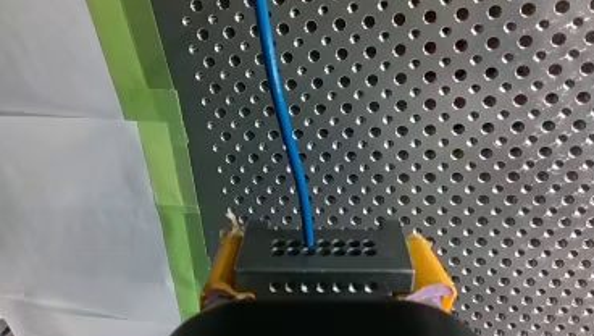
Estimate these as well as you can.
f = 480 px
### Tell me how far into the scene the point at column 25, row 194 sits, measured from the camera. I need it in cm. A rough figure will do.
48 cm.

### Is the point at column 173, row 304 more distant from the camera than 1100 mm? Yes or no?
No.

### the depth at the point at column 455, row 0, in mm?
312 mm.

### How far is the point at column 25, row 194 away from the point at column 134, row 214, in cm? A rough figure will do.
12 cm.

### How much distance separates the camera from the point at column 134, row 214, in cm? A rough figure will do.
46 cm.

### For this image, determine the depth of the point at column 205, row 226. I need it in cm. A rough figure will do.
44 cm.

